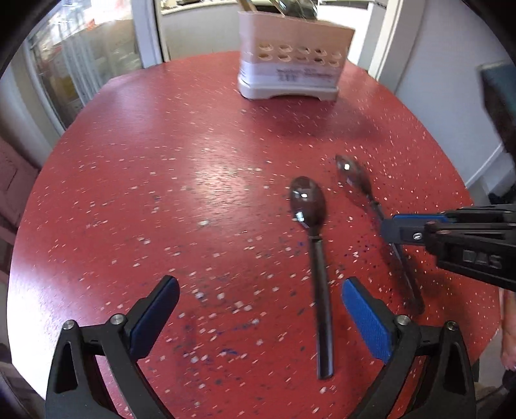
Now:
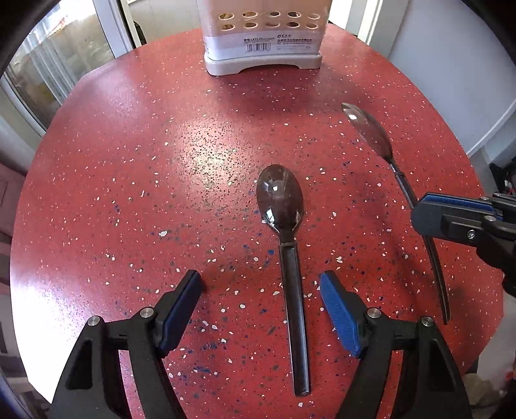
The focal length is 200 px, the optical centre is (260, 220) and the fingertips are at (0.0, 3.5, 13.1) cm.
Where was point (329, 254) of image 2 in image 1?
[347, 249]
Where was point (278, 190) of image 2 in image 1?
[306, 196]
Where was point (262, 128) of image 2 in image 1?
[290, 147]
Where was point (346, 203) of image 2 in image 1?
[360, 210]
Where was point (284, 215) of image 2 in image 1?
[311, 216]
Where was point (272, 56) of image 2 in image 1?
[298, 87]
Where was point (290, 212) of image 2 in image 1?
[316, 214]
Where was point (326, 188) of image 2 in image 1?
[344, 197]
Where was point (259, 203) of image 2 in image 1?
[290, 205]
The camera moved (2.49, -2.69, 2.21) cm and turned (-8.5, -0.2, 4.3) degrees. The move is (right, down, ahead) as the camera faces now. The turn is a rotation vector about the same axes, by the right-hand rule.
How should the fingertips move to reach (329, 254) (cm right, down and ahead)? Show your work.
Match in image 1: (347, 249)
Lens distortion: small
With the camera's turn undone = (347, 249) rotated by (8.5, 0.2, -4.3) degrees = (348, 213)
Disparity in y = 213 − 254 = -41 px
Pixels from centre = 213 − 220 = -7 px
Depth = (focal length × move down − pixels from centre × move ahead) / disparity = (200 × (-2.69) − (-7) × 2.21) / (-41) = (-538 − (-15.47)) / (-41) = -522.53 / (-41) = 12.7 cm
Right of the camera ≈ 4.6 cm
Down from the camera ≈ 2.3 cm
Offset = (right, down, depth) − fingertips = (4.6, 2.3, 12.7) − (0.0, 3.5, 13.1) = (4.6, -1.2, -0.4) cm
Between the fingers? maybe
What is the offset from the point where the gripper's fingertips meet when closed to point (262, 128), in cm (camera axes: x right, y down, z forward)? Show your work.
Match in image 1: (290, 147)
Lens distortion: too large to triangulate
Depth by eye ≈ 16.2 cm
Right of the camera ≈ 0.2 cm
Down from the camera ≈ -8.1 cm
Offset = (right, down, depth) − fingertips = (0.2, -8.1, 16.2) − (0.0, 3.5, 13.1) = (0.2, -11.6, 3.1) cm
Between the fingers? no
